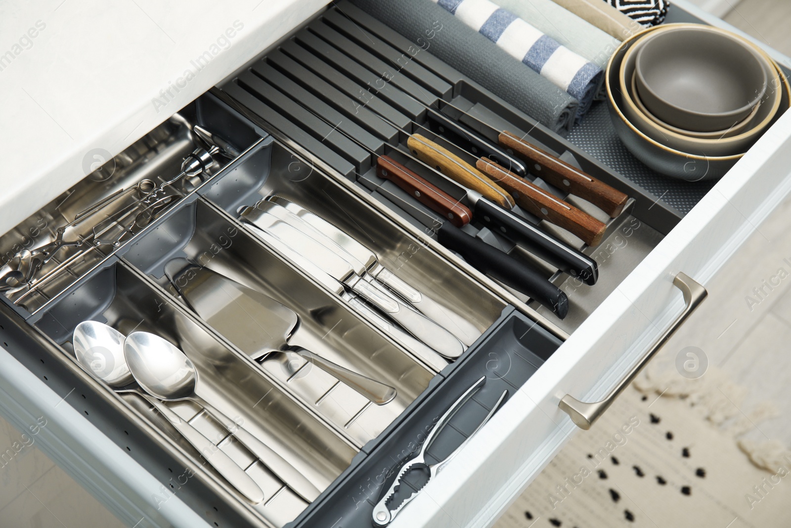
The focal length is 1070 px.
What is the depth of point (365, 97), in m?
0.873
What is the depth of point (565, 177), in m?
0.824
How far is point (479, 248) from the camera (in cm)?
79.7
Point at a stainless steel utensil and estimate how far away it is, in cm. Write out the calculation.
Position in the image: (256, 321)
Edges: (164, 267), (389, 401)
Apparent size = √((389 - 164)² + (401 - 267)²) = 262 px
True size ≈ 20.0 cm
Distance from the camera = focal length · true size / apparent size = 1070 · 20.0 / 262 = 81.7 cm
